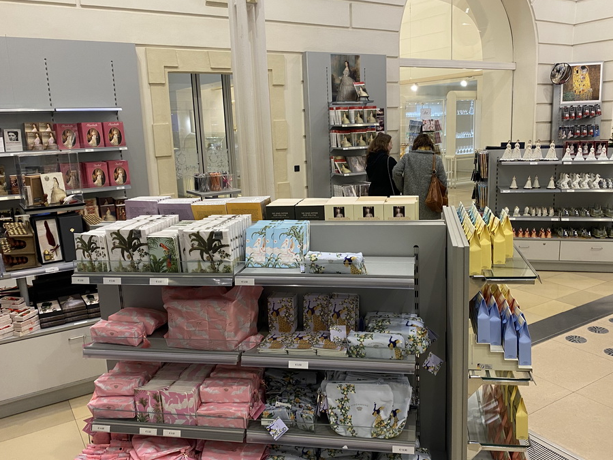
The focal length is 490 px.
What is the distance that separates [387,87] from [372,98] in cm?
45

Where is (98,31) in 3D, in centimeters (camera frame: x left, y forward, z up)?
(215, 515, 206)

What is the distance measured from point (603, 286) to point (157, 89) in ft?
18.4

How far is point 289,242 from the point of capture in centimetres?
232

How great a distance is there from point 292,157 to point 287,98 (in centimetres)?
77

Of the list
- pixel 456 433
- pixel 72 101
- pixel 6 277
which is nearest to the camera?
pixel 456 433

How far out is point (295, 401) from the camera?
7.81ft

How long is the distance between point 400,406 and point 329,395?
12.5 inches

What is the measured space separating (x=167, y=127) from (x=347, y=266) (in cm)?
415

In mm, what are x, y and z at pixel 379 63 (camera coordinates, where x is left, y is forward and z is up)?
(-1043, 6954, 2366)

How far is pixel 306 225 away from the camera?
2376mm

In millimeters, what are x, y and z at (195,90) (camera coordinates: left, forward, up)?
(1418, 6313, 1773)

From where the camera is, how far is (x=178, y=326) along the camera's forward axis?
97.7 inches

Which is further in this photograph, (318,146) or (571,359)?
(318,146)

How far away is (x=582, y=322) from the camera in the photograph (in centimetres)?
471

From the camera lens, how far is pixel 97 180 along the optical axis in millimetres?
5092

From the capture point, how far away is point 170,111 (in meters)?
5.82

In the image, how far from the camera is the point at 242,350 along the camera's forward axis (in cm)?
235

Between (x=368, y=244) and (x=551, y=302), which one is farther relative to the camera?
(x=551, y=302)

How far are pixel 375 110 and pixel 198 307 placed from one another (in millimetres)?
4813

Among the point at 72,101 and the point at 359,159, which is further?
the point at 359,159

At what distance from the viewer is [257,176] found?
3.98 metres

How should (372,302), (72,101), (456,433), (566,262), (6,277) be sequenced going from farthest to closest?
(566,262) → (72,101) → (6,277) → (372,302) → (456,433)
